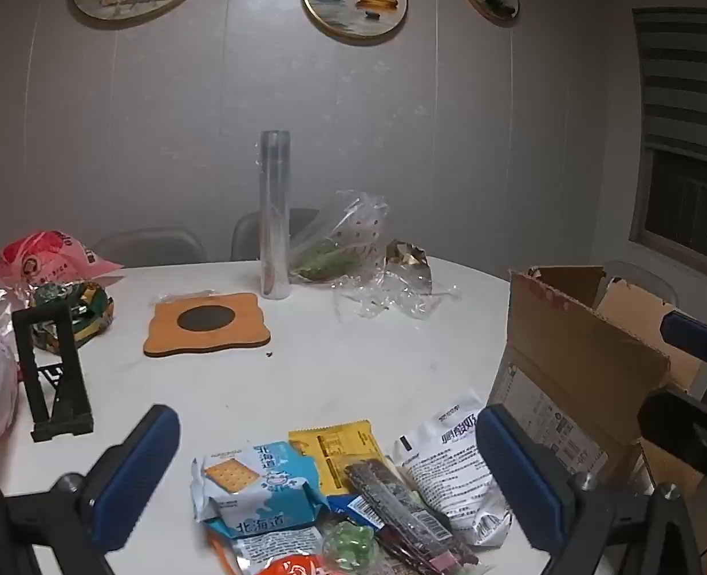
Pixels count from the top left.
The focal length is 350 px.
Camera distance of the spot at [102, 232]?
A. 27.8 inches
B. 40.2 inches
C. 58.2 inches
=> B.
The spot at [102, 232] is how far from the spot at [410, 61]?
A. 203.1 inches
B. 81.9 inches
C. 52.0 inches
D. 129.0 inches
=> C.
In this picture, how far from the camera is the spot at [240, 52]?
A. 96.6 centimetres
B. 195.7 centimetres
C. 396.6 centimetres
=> A.
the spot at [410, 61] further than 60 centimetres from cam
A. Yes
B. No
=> A.
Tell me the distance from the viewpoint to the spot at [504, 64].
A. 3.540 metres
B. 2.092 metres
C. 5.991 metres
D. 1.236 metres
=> D.
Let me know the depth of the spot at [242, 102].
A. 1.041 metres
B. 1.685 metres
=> A.
